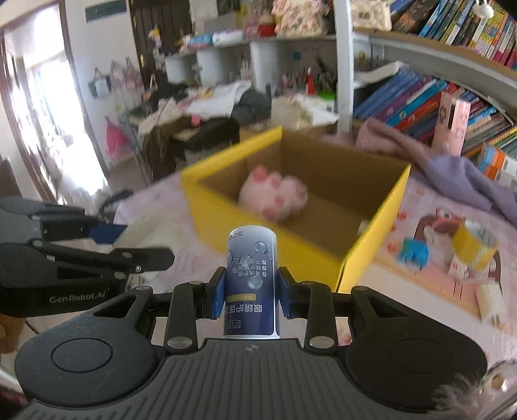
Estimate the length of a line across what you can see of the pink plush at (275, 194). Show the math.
Real span: about 9.5 cm
Opposite edges: (245, 181), (302, 207)
Span in pixels = sqrt((302 - 245)^2 + (207 - 181)^2) = 63 px
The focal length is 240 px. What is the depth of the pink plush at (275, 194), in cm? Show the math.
Distance from the camera = focal length * real span / span in pixels = 240 * 9.5 / 63 = 36.2 cm
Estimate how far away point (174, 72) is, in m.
1.258
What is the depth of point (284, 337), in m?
0.243
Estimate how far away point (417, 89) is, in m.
0.455
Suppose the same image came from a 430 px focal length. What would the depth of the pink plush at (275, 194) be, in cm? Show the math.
Distance from the camera = focal length * real span / span in pixels = 430 * 9.5 / 63 = 64.8 cm
